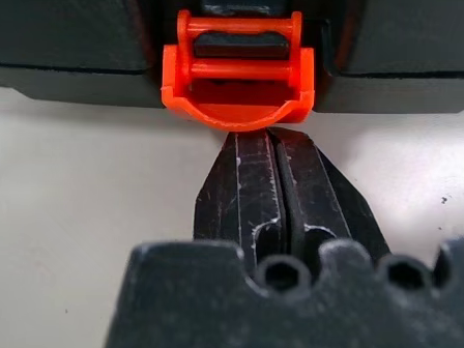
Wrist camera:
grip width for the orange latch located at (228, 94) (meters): 0.026
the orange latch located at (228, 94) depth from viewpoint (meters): 0.078
